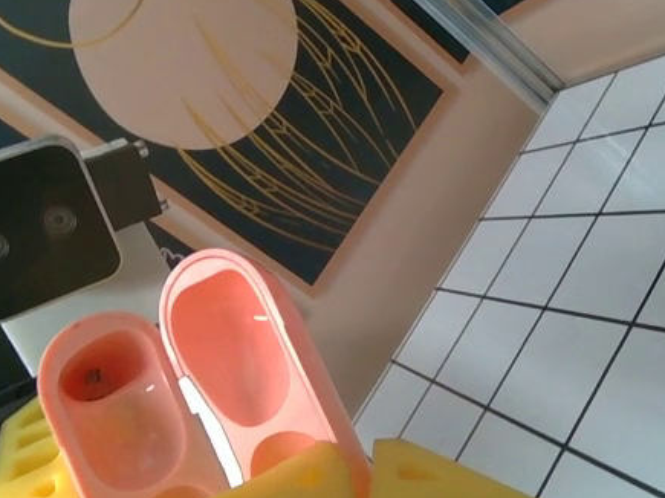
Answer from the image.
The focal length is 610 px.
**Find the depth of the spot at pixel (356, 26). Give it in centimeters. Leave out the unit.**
75.1

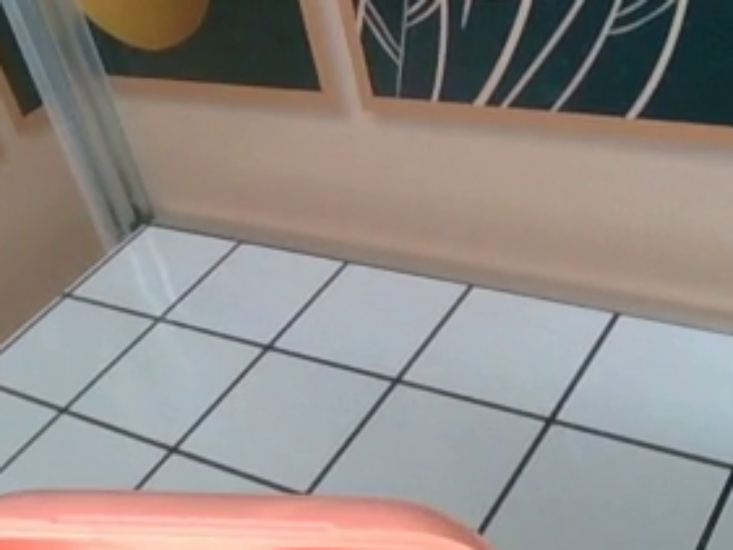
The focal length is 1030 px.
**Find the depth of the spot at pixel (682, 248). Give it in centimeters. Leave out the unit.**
62.8

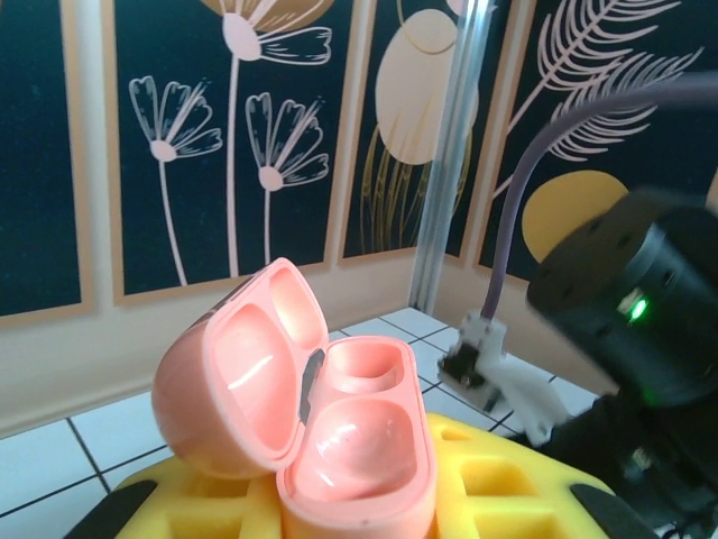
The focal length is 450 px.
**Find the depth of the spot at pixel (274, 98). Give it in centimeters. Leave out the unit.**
56.6

